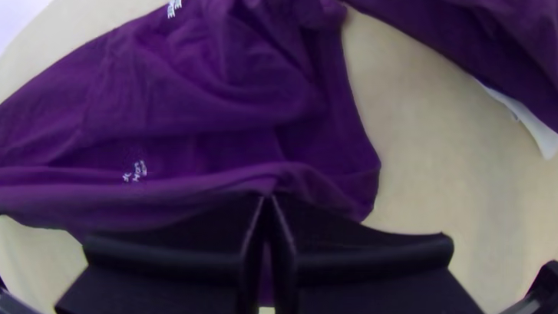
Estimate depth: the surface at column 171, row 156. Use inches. It's roughly 8.2 in from the lens.
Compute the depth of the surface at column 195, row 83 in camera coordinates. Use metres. Depth: 0.193 m.
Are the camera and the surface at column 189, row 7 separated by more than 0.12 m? Yes
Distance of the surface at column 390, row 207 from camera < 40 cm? Yes
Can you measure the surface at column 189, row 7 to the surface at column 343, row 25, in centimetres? Straight line: 13.9 cm.
